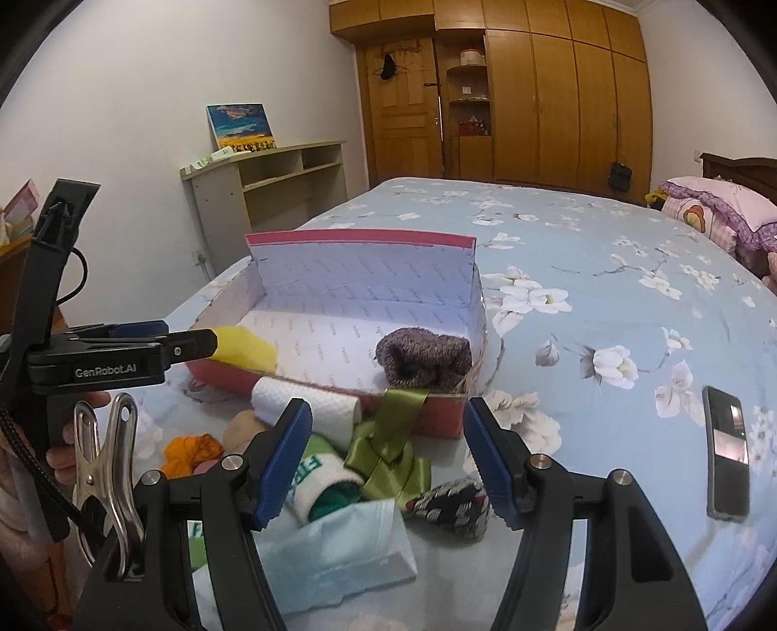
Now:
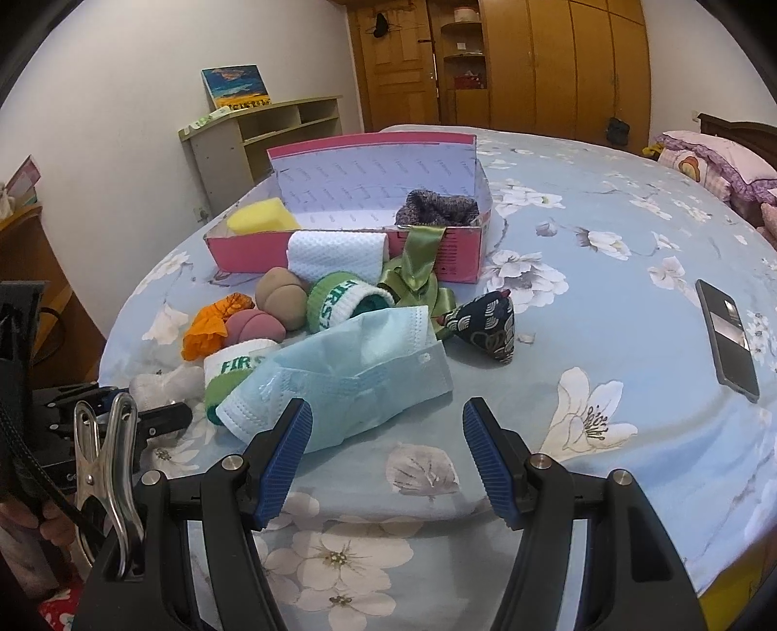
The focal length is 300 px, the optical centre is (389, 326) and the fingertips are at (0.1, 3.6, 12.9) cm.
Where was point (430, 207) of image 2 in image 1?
[411, 363]
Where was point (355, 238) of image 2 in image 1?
[324, 396]
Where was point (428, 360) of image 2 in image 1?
[388, 563]
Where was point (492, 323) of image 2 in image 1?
[462, 521]
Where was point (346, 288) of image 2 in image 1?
[310, 469]
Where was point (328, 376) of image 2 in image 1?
[289, 575]
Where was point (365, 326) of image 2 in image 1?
[327, 529]
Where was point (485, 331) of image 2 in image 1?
[454, 525]
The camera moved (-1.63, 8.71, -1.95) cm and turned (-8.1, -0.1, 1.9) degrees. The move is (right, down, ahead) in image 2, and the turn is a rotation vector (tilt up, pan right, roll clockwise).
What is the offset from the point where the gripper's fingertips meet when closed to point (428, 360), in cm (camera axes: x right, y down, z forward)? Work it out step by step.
In image 1: (388, 563)
Lens distortion: too large to triangulate
Depth ≈ 15.3 cm
Right of the camera = (x − centre x) × depth ÷ focal length = (428 − 389) × 15.3 ÷ 300 = 2.0 cm
Down from the camera = (y − centre y) × depth ÷ focal length = (360 − 326) × 15.3 ÷ 300 = 1.7 cm
Offset = (right, down, depth) − fingertips = (2.0, 1.7, 15.3) − (0.1, 3.6, 12.9) = (1.9, -1.9, 2.4) cm
Is that point where the fingertips would close? no
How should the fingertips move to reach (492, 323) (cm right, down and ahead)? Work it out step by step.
In image 1: (462, 521)
Lens distortion: too large to triangulate
Depth ≈ 16.9 cm
Right of the camera ≈ 6.0 cm
Down from the camera ≈ -0.1 cm
Offset = (right, down, depth) − fingertips = (6.0, -0.1, 16.9) − (0.1, 3.6, 12.9) = (5.9, -3.7, 4.0) cm
Is that point where the fingertips would close? no
